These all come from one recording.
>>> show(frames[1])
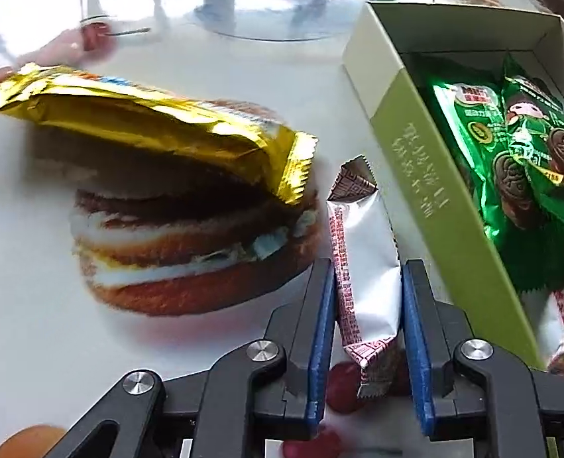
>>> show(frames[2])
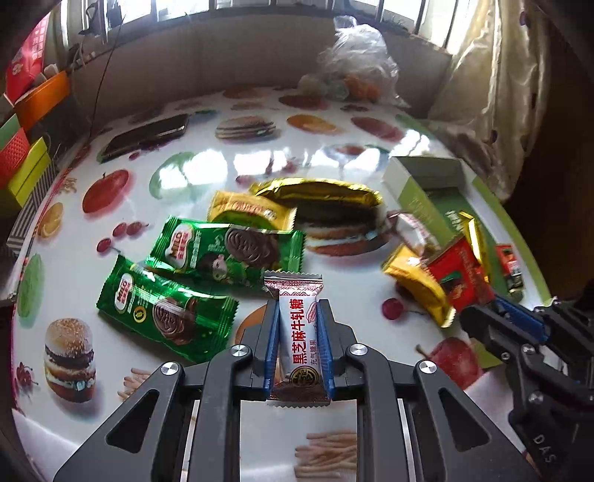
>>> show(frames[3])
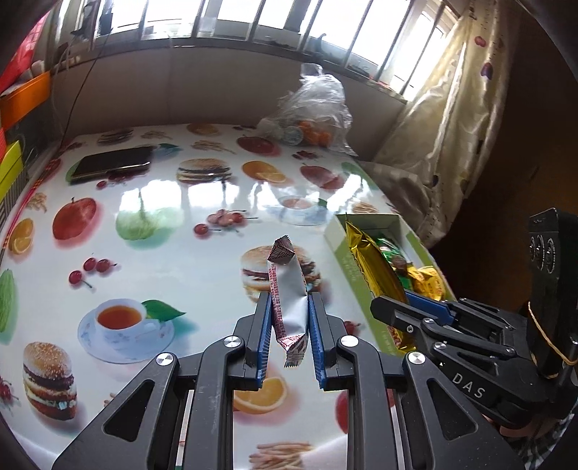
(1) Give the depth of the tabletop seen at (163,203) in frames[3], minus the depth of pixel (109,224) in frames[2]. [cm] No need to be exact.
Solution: 7 centimeters
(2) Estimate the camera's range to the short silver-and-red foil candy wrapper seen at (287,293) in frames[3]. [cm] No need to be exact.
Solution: 11 centimeters
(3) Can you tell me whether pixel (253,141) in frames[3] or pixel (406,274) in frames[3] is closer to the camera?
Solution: pixel (406,274) in frames[3]
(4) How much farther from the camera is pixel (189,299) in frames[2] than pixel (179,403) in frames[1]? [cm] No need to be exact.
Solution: 7 centimeters
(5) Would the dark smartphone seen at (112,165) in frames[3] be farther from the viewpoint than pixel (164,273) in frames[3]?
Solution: yep
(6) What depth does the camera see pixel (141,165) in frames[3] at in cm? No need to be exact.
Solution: 29 centimeters
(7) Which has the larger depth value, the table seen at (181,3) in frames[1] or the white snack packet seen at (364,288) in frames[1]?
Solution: the table
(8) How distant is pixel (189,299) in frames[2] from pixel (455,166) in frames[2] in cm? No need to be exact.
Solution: 37 centimeters
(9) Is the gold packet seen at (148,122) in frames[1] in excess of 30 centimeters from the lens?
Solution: nope
